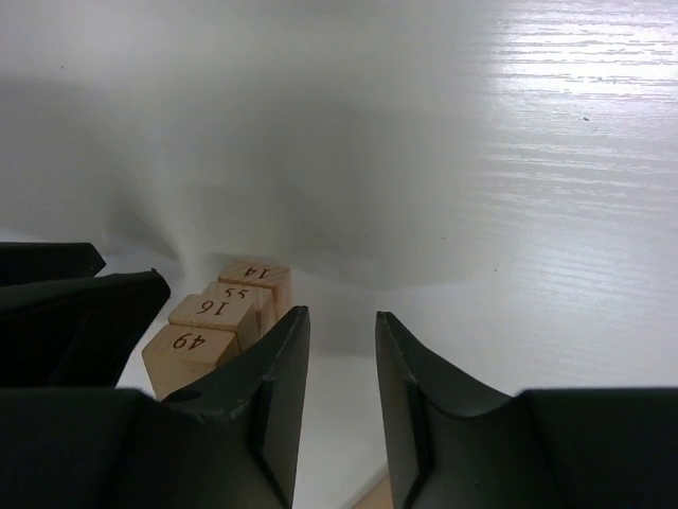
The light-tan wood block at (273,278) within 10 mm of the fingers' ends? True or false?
false
